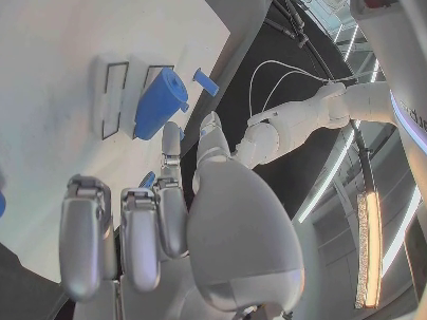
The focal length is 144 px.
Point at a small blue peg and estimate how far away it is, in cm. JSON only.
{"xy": [206, 81], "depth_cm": 21.2}
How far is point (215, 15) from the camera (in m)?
0.158
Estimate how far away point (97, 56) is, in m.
0.072
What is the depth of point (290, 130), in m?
0.325
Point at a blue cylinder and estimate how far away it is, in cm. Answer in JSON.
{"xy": [161, 102], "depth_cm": 11.8}
